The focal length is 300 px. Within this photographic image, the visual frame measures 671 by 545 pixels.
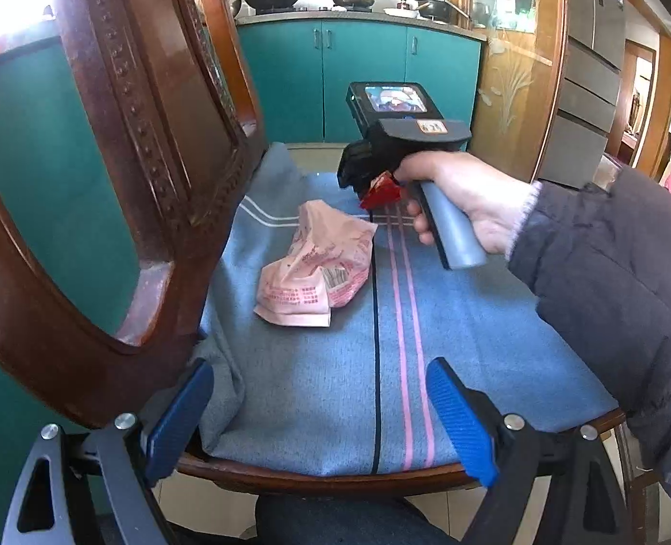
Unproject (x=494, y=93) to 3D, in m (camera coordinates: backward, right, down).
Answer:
(-1.156, 0.829, -0.921)

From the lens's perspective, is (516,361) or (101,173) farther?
(516,361)

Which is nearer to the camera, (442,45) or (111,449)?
(111,449)

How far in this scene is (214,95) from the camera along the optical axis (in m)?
0.230

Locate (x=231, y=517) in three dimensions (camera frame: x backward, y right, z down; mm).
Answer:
(-456, -222, 543)

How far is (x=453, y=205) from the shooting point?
0.212 m

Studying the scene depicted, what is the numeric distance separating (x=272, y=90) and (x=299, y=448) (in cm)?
157.9

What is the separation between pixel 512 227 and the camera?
175 mm

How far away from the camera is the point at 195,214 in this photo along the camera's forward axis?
191 millimetres

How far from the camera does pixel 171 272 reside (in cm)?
15.6

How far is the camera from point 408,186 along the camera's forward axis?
255 millimetres

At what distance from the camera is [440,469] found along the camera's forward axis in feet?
0.515

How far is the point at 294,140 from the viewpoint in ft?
5.013

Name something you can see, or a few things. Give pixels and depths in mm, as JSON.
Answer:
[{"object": "wooden chair seat", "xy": [310, 482], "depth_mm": 156}, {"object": "crumpled pink wrapper", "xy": [318, 271], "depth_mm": 239}, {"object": "blue striped cloth", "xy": [310, 396], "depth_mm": 199}]

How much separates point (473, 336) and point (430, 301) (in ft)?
0.171

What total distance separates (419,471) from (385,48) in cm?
161.3

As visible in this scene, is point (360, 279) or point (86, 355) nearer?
point (86, 355)

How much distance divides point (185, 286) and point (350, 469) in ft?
0.505
